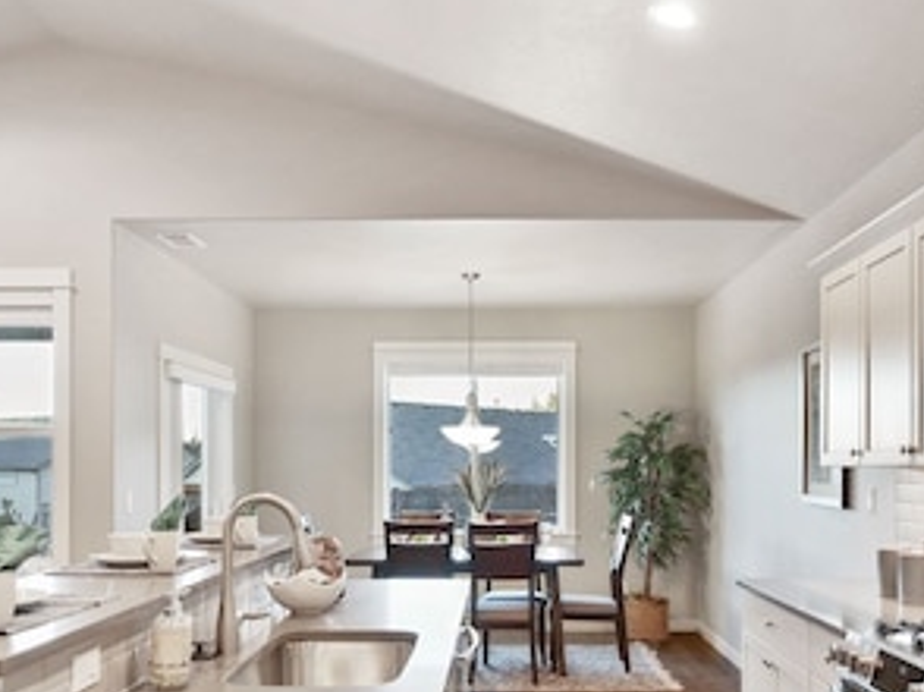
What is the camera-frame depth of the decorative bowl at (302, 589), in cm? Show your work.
Edge pixels: (273, 600), (346, 581)
Real size across the line of sight ≈ 22.8 cm
Apparent size = sqrt((346 - 273)^2 + (600 - 581)^2) = 75 px
Focal length ≈ 1010 px
Depth = focal length * real size / apparent size = 1010 * 22.8 / 75 = 307.0 cm
